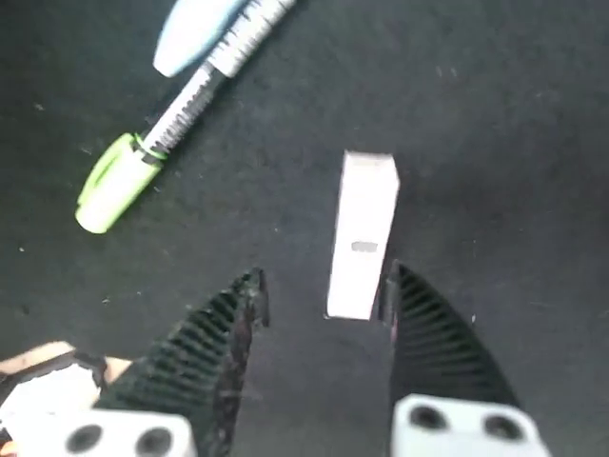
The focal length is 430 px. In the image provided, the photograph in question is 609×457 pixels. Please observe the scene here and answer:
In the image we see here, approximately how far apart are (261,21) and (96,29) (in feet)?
0.17

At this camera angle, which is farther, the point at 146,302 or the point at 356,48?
the point at 146,302

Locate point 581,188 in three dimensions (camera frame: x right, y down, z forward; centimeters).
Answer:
(9.3, -1.2, 14.2)

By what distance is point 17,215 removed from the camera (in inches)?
6.80

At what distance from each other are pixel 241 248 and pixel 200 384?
3.30 inches

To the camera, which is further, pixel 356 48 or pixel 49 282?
pixel 49 282

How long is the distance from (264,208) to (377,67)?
62 mm

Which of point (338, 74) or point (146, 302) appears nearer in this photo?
point (338, 74)

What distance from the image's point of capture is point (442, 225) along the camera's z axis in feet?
0.51

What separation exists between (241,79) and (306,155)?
3.2 centimetres

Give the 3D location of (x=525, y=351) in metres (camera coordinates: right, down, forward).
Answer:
(0.096, 0.053, 0.183)

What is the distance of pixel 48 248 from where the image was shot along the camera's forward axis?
18.0cm

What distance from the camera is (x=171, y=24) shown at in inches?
4.91

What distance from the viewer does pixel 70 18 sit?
13.0 centimetres

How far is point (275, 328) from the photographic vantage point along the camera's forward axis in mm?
192

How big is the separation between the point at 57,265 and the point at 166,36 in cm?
11.3

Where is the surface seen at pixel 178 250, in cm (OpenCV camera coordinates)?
(-4.9, 1.0, 17.4)

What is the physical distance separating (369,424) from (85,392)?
0.480ft

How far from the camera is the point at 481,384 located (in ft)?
0.28

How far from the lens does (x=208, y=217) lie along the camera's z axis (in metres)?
0.16

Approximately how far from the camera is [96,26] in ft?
0.43
